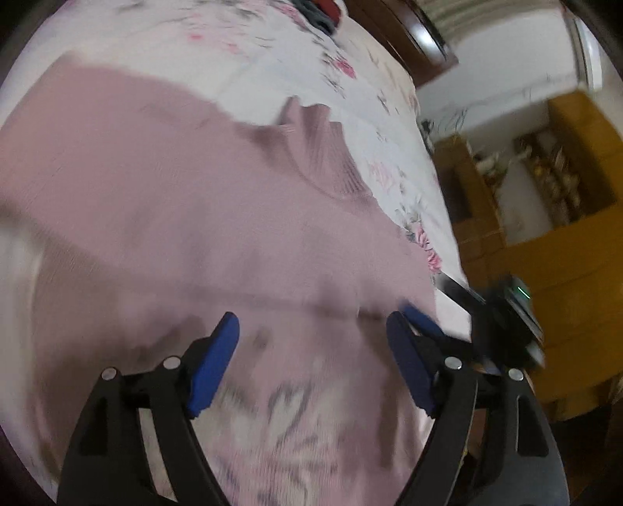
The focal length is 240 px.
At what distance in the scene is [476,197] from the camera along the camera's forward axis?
1.496 meters

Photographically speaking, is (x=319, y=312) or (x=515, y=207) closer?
(x=319, y=312)

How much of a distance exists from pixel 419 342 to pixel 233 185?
16.9cm

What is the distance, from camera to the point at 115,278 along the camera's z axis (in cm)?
9.7

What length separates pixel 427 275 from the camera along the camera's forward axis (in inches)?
15.27

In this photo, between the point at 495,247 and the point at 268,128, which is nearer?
the point at 268,128

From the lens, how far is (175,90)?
0.493 ft

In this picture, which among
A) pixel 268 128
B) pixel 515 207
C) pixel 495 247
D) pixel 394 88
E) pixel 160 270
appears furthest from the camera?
pixel 515 207

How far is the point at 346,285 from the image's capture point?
237 mm

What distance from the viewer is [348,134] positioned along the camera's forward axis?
36.7 centimetres

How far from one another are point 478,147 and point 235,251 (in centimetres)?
246.5

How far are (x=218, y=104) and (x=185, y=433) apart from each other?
0.820 ft

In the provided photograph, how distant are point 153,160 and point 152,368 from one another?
0.132 metres

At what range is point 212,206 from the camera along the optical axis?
0.159 metres

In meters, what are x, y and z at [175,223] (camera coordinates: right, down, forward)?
(-0.087, -0.021, 0.134)

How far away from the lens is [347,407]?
183 millimetres

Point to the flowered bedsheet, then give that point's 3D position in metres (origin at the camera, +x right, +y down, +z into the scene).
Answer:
[295,65], at (-0.031, -0.345, 0.333)

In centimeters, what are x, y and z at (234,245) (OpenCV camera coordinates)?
(-5.5, -0.8, 16.5)
